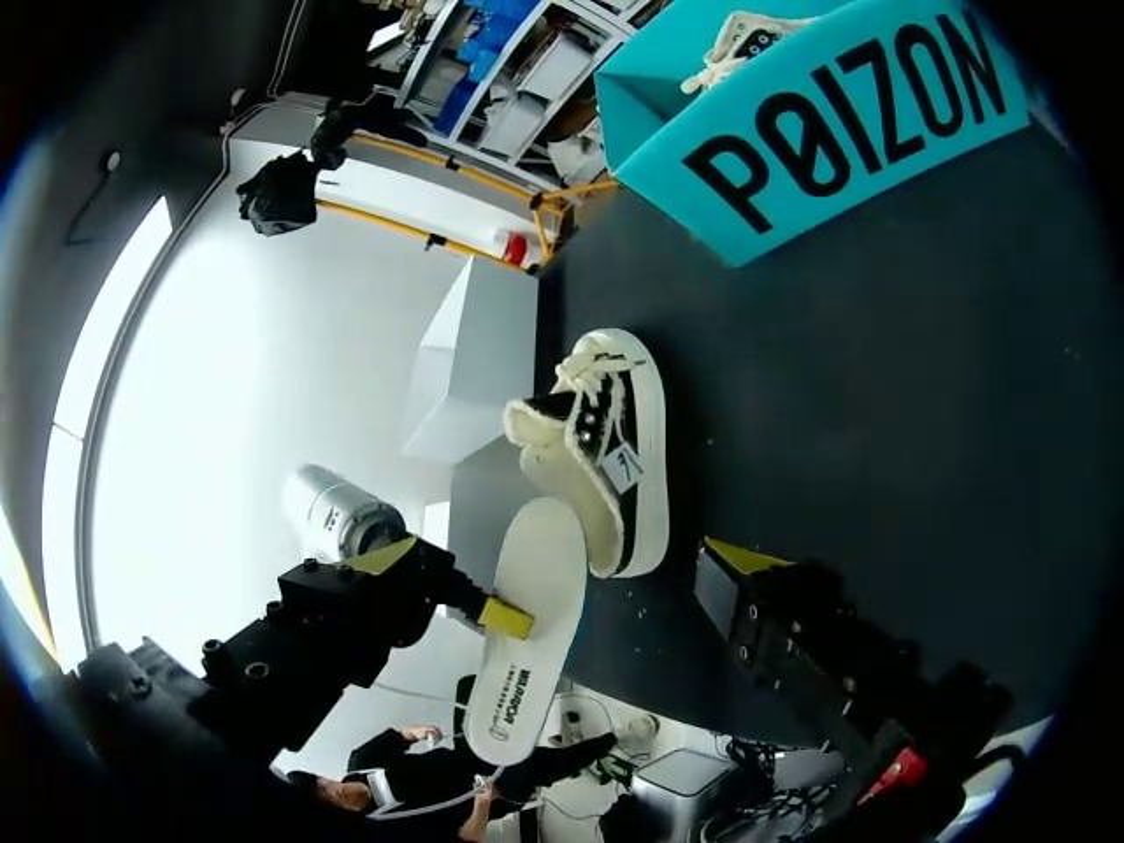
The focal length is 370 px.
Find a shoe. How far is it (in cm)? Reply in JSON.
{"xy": [615, 448], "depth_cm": 31.6}
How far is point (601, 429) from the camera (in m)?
0.316
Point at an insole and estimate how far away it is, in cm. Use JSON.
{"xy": [540, 559], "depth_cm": 28.7}
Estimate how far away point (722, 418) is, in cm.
29.2
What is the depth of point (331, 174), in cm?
161.3
